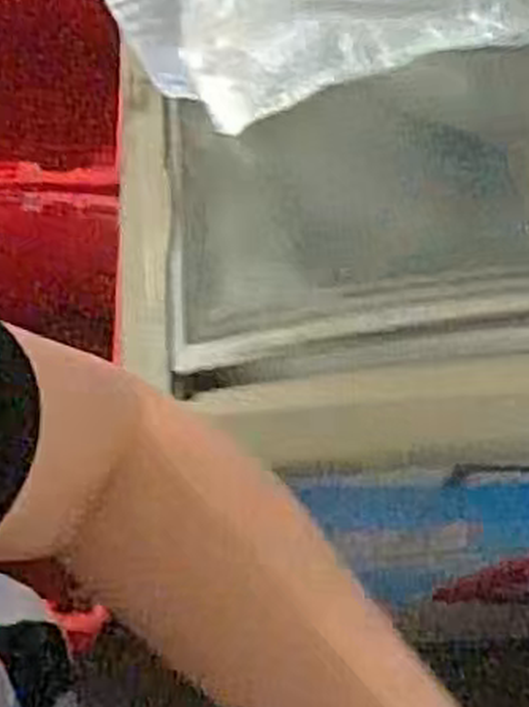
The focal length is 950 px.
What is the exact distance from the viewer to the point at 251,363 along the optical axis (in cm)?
67.4

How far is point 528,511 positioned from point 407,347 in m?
0.190

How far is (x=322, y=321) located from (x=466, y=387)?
0.354ft

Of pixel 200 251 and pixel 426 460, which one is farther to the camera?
pixel 200 251

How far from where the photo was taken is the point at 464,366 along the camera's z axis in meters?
0.633

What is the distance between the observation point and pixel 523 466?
26.17 inches

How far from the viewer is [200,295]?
717 millimetres

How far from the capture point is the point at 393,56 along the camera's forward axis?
72.0 cm

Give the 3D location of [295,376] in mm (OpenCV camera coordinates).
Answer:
(21, 15, 667)

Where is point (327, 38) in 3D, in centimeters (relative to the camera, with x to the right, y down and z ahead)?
(5.0, -25.2, 74.6)

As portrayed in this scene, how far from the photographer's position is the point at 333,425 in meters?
0.638

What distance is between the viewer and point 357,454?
641 mm

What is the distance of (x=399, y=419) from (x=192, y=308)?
0.181 metres

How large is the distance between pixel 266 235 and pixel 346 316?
0.118m

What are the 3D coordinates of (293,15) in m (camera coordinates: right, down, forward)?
(0.024, -0.276, 0.757)

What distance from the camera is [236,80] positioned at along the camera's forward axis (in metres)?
0.714

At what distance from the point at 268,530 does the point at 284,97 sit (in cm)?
44.2

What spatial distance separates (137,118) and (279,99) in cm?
13.1

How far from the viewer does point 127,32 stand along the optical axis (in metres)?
0.816
